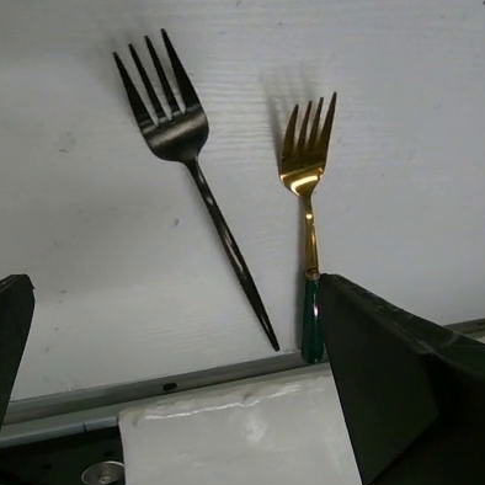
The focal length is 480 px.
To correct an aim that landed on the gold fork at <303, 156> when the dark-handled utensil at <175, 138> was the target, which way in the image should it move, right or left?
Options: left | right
left

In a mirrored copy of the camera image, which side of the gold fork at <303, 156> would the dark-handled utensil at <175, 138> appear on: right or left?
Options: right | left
right

